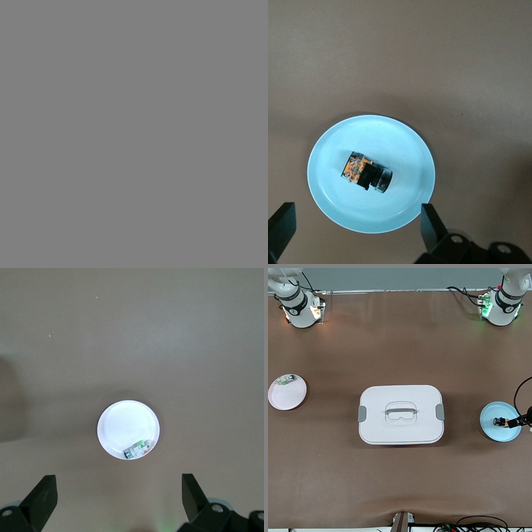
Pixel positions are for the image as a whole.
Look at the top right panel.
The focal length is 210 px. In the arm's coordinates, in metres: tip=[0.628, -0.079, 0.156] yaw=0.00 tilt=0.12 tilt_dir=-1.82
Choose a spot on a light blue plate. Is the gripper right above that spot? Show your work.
Light blue plate: at (403, 142)
Where the gripper would land: (367, 155)
Gap right in the image ~ 0.052 m
Gap up in the image ~ 0.020 m
Image right, in the arm's axes = (cos(yaw), sin(yaw)) = (cos(0.00), sin(0.00)) = (1.000, 0.000)
Image up, in the arm's axes = (-sin(yaw), cos(yaw)) = (0.000, 1.000)
Move = gap right * image right + gap up * image up = 0.052 * (1.000, 0.000) + 0.020 * (0.000, 1.000) = (0.052, 0.020) m
New position = tip + move = (0.628, -0.079) + (0.052, 0.020) = (0.680, -0.059) m
Length of the move = sqrt(0.052**2 + 0.020**2) = 0.056 m
Lined up (within 0.02 m)? 0.056 >= 0.02, so no
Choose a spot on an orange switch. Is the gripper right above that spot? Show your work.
Orange switch: at (366, 173)
Where the gripper would land: (367, 155)
Gap right in the image ~ 0.000 m
Gap up in the image ~ -0.018 m
Image right, in the arm's axes = (cos(yaw), sin(yaw)) = (cos(0.00), sin(0.00)) = (1.000, 0.000)
Image up, in the arm's axes = (-sin(yaw), cos(yaw)) = (0.000, 1.000)
Move = gap right * image right + gap up * image up = 0.000 * (1.000, 0.000) + (-0.018) * (0.000, 1.000) = (0.000, -0.018) m
New position = tip + move = (0.628, -0.079) + (0.000, -0.018) = (0.628, -0.097) m
Length of the move = sqrt(0.000**2 + (-0.018)**2) = 0.018 m
Lined up (within 0.02 m)? 0.018 < 0.02, so yes
